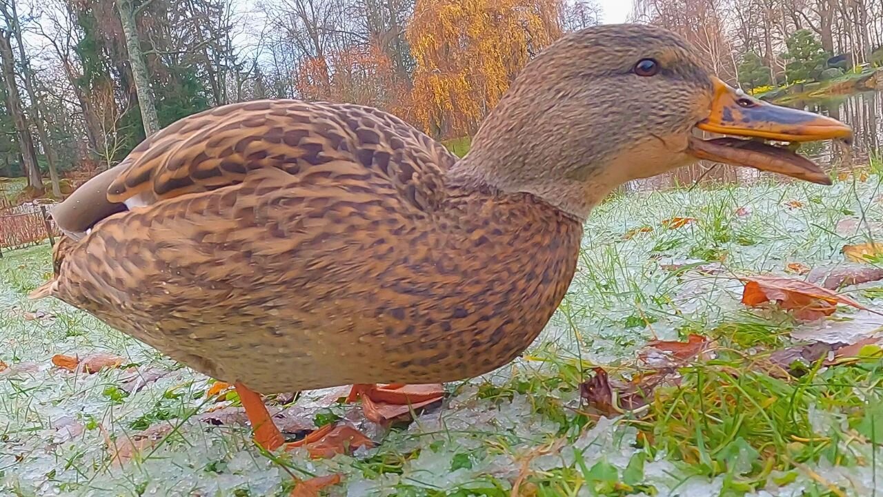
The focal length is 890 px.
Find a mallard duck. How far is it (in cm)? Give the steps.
Pixel: (391, 217)
Edge pixels: (38, 291), (842, 124)
Size in the image = sqrt((842 - 38)**2 + (291 - 124)**2) = 821 px
Physical size ~ 38.0 cm
Depth = focal length * physical size / size in the image = 890 * 38.0 / 821 = 41.2 cm
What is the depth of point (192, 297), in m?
0.402
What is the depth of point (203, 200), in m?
0.410
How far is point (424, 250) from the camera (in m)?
0.397
